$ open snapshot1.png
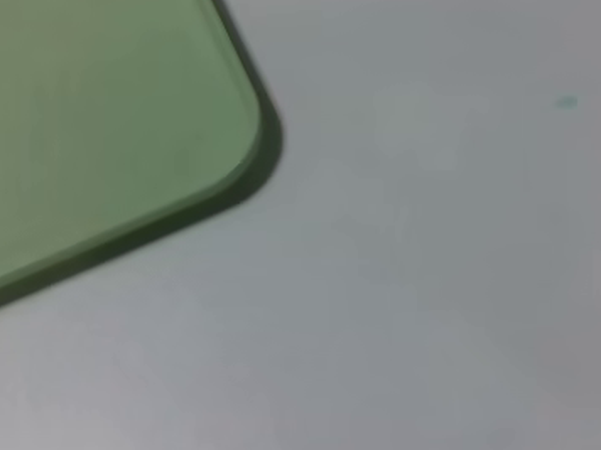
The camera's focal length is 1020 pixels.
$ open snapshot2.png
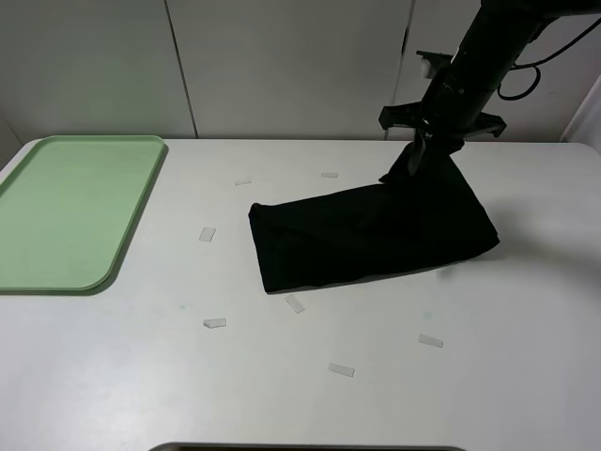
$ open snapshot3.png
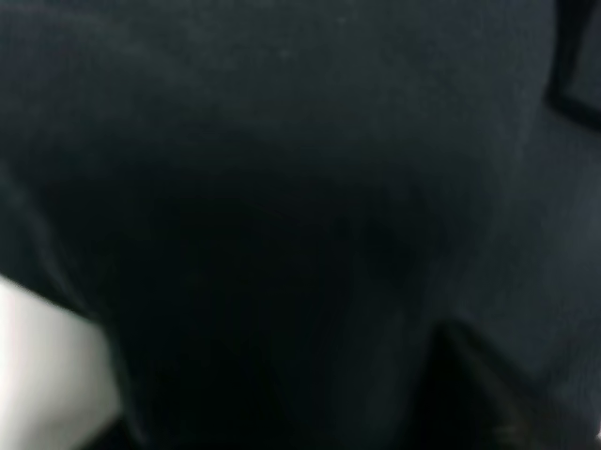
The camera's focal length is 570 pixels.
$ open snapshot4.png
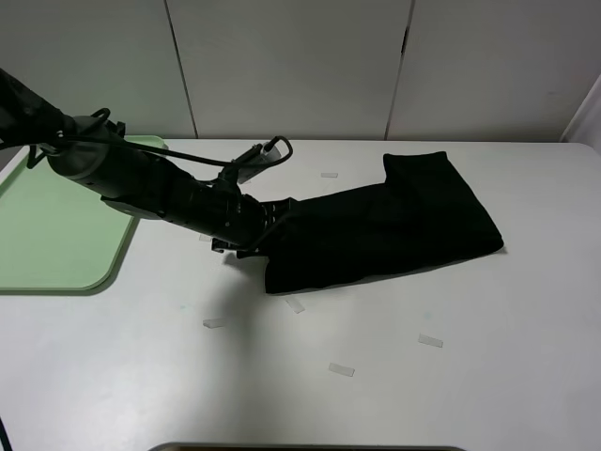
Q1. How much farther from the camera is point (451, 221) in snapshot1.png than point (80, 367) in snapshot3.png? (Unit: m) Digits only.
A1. 0.290

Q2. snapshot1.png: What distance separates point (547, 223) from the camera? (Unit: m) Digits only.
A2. 0.385

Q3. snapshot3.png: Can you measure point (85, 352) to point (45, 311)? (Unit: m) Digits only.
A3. 0.011

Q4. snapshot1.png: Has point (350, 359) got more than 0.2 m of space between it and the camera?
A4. yep

